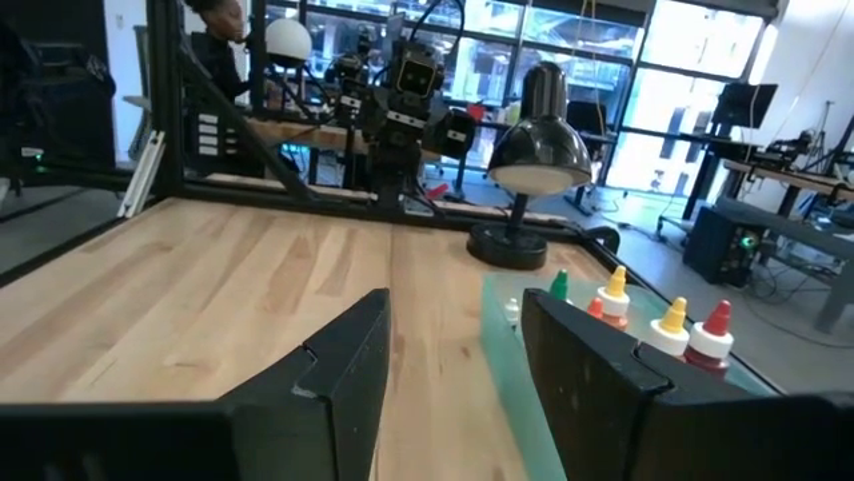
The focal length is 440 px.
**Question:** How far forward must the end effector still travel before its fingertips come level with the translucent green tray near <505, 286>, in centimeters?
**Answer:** Approximately 30.6 centimeters.

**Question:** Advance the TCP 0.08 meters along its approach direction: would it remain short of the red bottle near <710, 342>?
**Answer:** yes

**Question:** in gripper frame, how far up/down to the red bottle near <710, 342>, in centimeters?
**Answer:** Go 12.8 centimeters down.

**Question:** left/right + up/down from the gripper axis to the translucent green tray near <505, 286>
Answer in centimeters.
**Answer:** It's 6.9 centimeters right and 14.6 centimeters down.

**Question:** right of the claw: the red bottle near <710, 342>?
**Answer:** yes

